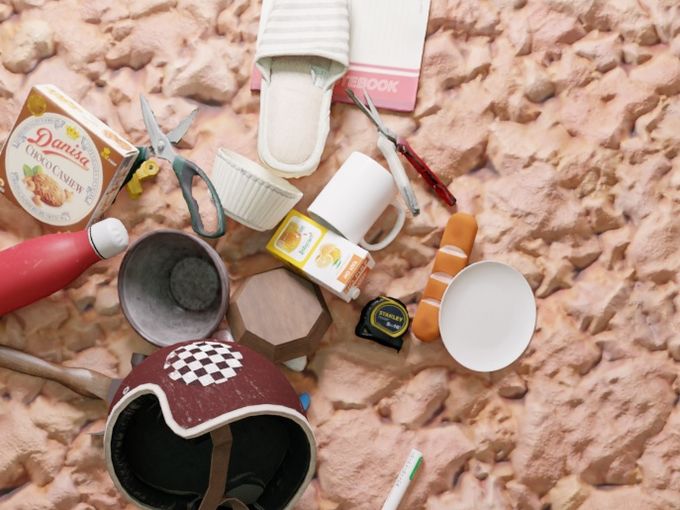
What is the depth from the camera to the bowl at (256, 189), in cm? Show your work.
Edges: (217, 149), (301, 198)
Real span across the view ≈ 11.7 cm
Span in the image = sqrt((301 - 217)^2 + (198 - 149)^2) = 97 px
Focal length ≈ 910 px
Distance from the camera = focal length * real span / span in the image = 910 * 11.7 / 97 = 109.8 cm
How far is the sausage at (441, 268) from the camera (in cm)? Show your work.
Edges: (467, 214), (423, 341)
Real span across the view ≈ 16.5 cm
Span in the image = sqrt((467 - 423)^2 + (341 - 214)^2) = 134 px
Distance from the camera = focal length * real span / span in the image = 910 * 16.5 / 134 = 112.1 cm
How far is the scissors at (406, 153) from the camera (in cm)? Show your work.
Edges: (346, 88), (448, 208)
Real span across the view ≈ 19.0 cm
Span in the image = sqrt((448 - 346)^2 + (208 - 88)^2) = 157 px
Distance from the camera = focal length * real span / span in the image = 910 * 19.0 / 157 = 110.1 cm
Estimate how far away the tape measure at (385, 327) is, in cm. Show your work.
Edges: (360, 312), (408, 330)
Real span across the view ≈ 6.3 cm
Span in the image = sqrt((408 - 360)^2 + (330 - 312)^2) = 51 px
Distance from the camera = focal length * real span / span in the image = 910 * 6.3 / 51 = 112.4 cm
